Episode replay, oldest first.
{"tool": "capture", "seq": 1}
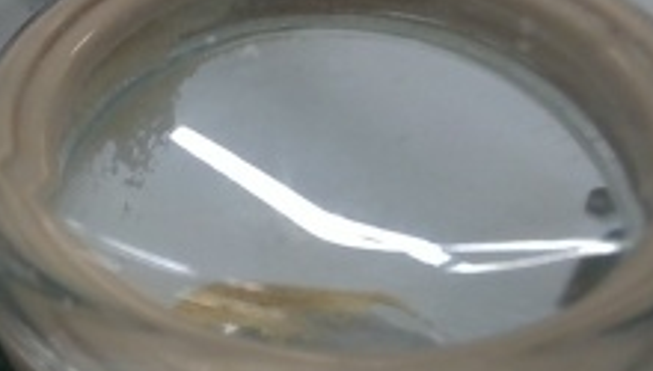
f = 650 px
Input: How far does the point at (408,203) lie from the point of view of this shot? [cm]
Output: 20
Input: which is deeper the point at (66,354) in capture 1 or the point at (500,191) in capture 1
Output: point at (500,191) in capture 1
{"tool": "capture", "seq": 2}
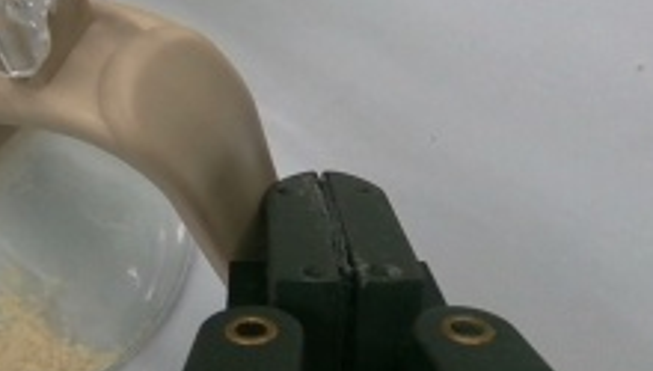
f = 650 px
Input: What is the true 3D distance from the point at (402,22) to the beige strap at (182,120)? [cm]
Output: 13
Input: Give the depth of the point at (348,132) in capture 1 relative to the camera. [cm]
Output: 22
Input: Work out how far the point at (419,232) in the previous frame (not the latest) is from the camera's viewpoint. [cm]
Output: 19
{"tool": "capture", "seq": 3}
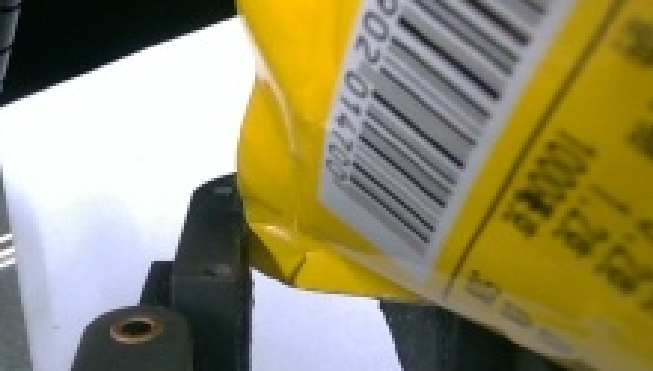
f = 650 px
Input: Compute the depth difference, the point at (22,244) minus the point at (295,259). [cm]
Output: 20
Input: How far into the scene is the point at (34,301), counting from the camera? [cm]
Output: 26
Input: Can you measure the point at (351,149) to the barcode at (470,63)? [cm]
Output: 2
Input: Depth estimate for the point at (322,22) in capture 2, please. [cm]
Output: 19
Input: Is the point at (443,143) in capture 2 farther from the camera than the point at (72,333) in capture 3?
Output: No.
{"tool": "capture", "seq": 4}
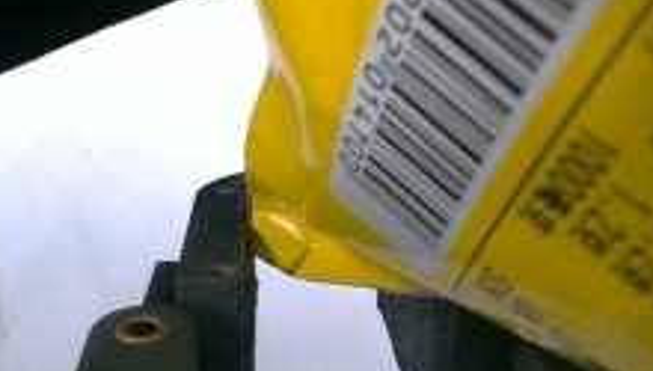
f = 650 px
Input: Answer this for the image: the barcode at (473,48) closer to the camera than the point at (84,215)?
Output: Yes.
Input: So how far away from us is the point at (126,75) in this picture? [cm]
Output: 33
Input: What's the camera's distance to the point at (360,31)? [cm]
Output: 6
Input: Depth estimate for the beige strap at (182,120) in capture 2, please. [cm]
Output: 7
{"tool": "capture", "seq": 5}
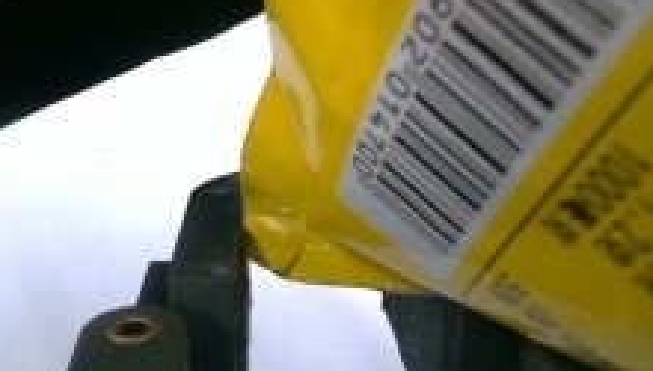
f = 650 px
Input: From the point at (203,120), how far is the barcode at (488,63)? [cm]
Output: 30
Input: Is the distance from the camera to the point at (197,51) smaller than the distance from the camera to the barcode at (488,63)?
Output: No.
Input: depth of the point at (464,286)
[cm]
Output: 7
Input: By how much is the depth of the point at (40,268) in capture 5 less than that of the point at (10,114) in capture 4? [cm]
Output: 4
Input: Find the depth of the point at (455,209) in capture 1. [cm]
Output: 20
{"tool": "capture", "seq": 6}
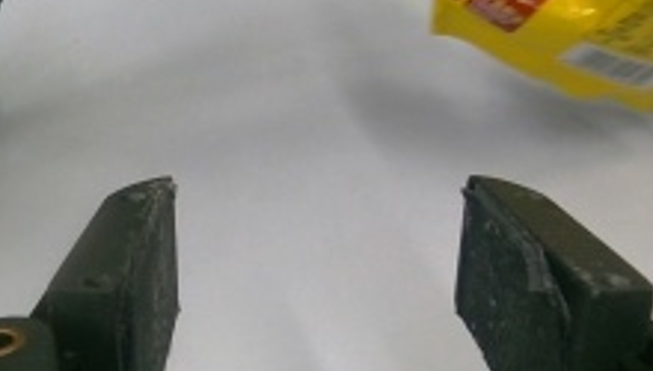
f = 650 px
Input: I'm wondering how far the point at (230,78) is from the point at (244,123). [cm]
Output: 3
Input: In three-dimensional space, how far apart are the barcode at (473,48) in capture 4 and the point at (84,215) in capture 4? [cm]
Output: 25
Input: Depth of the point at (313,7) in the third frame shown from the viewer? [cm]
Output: 7
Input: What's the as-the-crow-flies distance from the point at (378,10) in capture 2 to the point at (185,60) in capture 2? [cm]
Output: 13
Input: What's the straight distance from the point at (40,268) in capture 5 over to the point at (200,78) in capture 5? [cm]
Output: 14
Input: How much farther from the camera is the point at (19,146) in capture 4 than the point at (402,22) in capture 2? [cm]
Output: 11
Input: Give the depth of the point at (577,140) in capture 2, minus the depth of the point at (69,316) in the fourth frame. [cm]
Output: -8
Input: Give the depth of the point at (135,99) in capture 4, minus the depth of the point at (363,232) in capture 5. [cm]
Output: 24
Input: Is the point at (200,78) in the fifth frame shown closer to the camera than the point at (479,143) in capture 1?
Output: No.
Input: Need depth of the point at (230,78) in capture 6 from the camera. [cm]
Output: 29
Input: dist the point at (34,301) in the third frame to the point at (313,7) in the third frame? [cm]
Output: 24
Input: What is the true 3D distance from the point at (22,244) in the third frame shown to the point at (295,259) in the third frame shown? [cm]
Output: 24
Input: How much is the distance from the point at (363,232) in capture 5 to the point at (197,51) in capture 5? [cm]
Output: 33
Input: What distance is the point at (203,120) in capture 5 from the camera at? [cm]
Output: 34
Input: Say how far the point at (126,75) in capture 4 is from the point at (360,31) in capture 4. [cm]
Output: 29
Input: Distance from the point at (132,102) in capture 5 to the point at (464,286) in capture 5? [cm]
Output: 32
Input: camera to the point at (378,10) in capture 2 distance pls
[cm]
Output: 19
